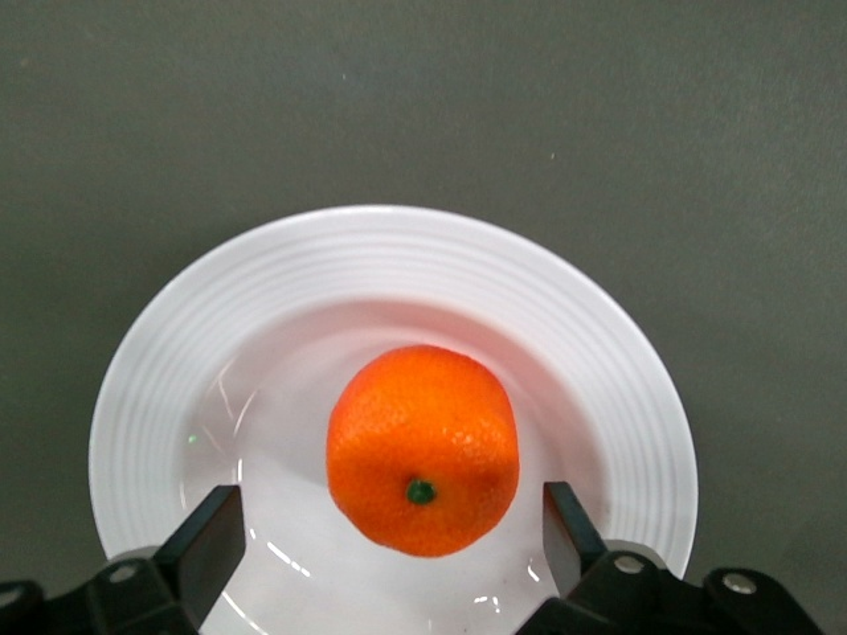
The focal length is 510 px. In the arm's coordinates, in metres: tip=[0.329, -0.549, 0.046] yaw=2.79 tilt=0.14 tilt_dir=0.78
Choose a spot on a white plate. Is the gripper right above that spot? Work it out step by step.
White plate: at (174, 372)
Going straight down, the gripper lands at: (395, 516)
Offset right in the picture: about -0.081 m
Offset up in the picture: about 0.042 m
Picture right, in the arm's axes = (cos(yaw), sin(yaw)) = (cos(2.79), sin(2.79)) = (-0.939, 0.344)
Picture up, in the arm's axes = (-sin(yaw), cos(yaw)) = (-0.344, -0.939)
Move = offset right * picture right + offset up * picture up = -0.081 * (-0.939, 0.344) + 0.042 * (-0.344, -0.939) = (0.062, -0.067) m
Target = tip + move = (0.329, -0.549) + (0.062, -0.067) = (0.391, -0.616) m
Length of the move = sqrt(0.062^2 + (-0.067)^2) = 0.091 m
Lined up (within 0.02 m)? 0.091 >= 0.02, so no
